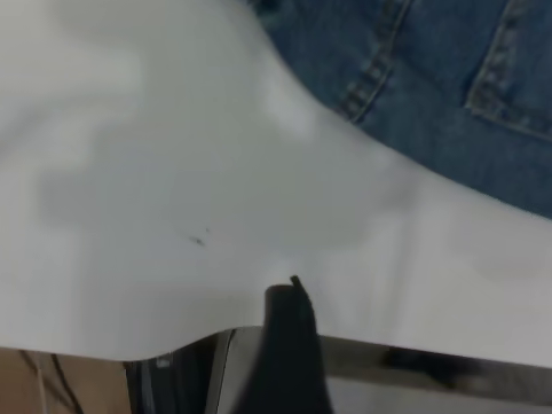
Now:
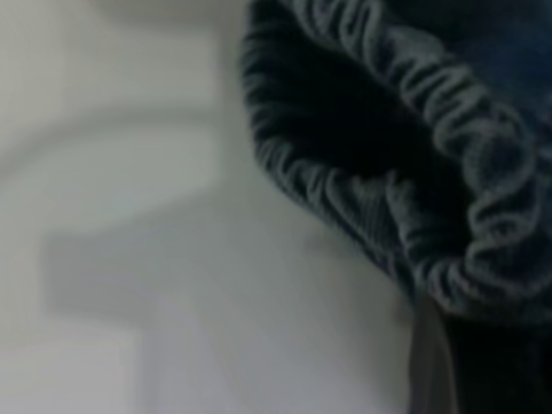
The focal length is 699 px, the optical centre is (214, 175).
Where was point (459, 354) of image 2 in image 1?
on the gripper
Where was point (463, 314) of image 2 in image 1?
on the gripper
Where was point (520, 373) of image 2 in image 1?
on the gripper
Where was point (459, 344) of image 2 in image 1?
on the gripper
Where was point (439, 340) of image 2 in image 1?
on the gripper
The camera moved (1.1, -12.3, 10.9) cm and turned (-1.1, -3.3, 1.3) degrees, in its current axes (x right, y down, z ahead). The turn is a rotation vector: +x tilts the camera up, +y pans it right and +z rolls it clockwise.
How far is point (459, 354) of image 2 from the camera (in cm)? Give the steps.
Same point in image 1: it moves with the camera, so can't triangulate
Depth by eye ≈ 10.1 cm
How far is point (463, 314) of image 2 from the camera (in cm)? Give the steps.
Same point in image 1: it moves with the camera, so can't triangulate
Depth by eye ≈ 11.4 cm
